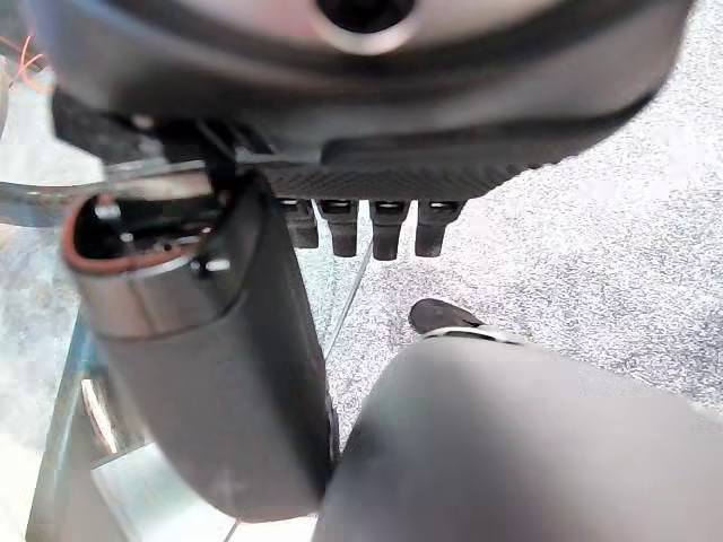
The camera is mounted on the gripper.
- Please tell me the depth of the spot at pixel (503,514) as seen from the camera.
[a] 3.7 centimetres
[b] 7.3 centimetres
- [b] 7.3 centimetres
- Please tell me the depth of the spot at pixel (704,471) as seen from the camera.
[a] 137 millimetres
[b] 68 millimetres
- [b] 68 millimetres
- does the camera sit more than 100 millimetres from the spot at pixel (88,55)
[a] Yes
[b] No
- [b] No
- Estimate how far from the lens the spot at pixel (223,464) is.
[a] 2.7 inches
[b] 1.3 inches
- [a] 2.7 inches
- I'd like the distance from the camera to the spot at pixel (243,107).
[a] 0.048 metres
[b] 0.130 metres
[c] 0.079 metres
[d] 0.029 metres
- [a] 0.048 metres
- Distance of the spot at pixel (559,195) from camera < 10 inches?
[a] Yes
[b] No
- [b] No
